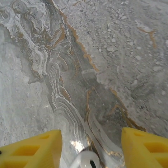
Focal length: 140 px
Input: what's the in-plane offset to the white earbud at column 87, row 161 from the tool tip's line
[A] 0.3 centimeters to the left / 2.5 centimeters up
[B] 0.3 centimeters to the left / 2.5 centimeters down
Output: [B]
